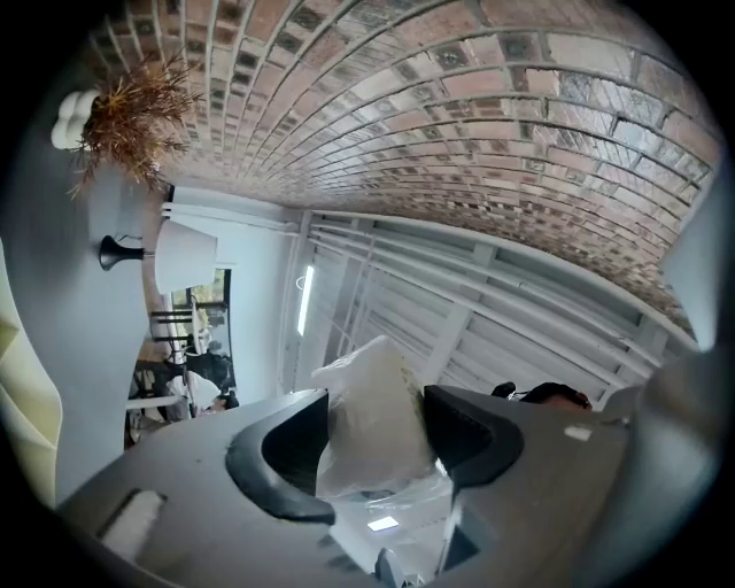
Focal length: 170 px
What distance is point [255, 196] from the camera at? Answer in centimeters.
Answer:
approximately 228.1cm
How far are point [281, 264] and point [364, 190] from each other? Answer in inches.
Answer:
approximately 121.8in
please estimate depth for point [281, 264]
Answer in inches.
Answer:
approximately 135.6in
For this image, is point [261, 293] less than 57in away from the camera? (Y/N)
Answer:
N
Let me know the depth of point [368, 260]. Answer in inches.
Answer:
approximately 76.8in
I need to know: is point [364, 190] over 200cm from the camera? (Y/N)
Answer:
N
